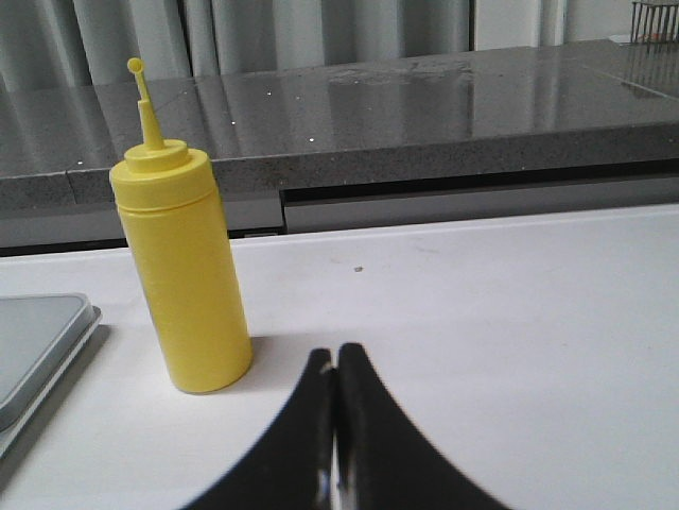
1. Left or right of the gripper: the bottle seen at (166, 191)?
left
